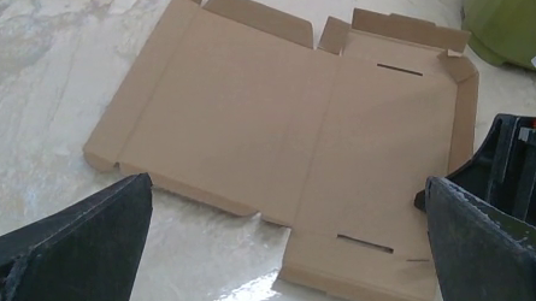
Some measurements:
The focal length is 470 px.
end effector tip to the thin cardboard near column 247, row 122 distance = 31.0cm.
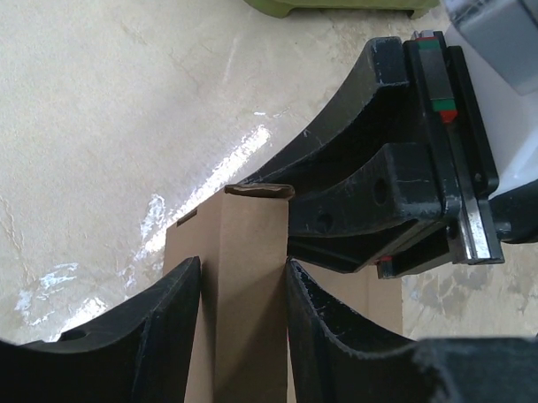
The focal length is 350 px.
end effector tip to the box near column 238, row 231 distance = 2.3cm.
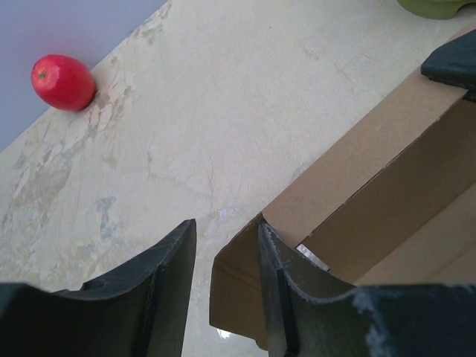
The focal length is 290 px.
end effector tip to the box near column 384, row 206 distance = 9.7cm.
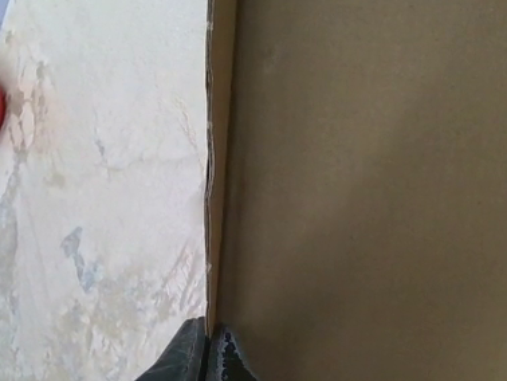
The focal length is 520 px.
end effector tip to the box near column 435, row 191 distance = 7.8cm.
